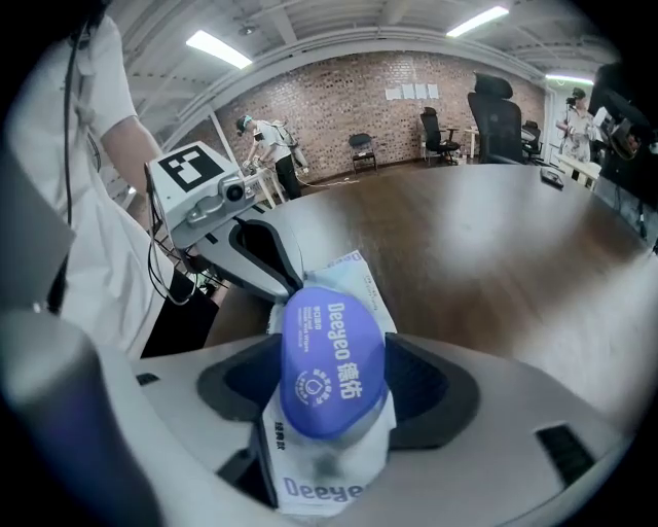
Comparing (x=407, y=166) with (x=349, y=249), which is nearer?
(x=349, y=249)

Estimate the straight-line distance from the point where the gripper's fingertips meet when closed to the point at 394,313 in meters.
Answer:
0.077

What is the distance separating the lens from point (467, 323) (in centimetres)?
10.8

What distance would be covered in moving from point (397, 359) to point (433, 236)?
0.601 feet

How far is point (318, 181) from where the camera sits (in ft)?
11.095

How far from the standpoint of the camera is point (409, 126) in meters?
2.454

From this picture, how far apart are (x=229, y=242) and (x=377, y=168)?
3.788 m

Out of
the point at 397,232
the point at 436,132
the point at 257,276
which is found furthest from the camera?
the point at 436,132

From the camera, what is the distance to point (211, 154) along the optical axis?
0.412 ft

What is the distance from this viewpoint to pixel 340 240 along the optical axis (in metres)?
0.241

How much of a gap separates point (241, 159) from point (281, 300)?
414.0 cm

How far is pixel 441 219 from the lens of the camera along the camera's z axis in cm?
20.9

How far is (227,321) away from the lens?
0.192 meters

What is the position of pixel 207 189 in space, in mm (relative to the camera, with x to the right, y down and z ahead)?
(-117, -66, 119)

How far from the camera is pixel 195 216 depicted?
0.115 m

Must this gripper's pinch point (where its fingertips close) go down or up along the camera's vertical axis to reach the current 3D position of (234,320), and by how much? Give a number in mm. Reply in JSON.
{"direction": "down", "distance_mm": 33}

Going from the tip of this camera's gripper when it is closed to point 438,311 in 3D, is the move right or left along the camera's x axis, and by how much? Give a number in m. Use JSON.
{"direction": "right", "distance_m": 0.111}

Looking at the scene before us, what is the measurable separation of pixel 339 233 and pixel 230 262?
0.176 meters

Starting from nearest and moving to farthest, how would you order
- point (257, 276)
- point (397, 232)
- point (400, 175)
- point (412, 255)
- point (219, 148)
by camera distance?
point (257, 276) → point (412, 255) → point (397, 232) → point (400, 175) → point (219, 148)

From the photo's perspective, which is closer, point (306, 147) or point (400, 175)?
point (400, 175)

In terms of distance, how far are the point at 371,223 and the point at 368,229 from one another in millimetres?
14

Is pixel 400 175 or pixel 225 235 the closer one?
pixel 225 235

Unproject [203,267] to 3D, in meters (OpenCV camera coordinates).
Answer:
(-0.127, 0.008, 0.130)

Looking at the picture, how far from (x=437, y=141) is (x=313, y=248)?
12.070ft

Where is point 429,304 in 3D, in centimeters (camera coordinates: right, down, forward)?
(9.8, 4.4, 13.4)

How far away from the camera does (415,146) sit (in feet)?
8.965

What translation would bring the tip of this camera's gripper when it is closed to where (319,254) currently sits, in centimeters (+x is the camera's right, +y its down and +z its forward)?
(-0.9, -6.0, 12.5)
